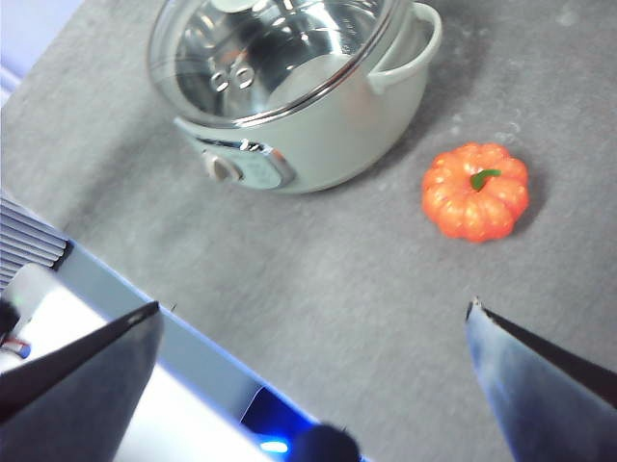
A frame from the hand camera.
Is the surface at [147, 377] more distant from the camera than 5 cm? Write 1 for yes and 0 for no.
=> 1
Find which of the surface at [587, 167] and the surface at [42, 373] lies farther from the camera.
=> The surface at [587, 167].
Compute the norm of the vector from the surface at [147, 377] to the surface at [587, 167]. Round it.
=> 37 cm.
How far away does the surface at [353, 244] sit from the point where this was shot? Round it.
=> 41 cm.
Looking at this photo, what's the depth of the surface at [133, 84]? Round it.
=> 63 cm.
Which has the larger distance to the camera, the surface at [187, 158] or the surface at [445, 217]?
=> The surface at [187, 158].
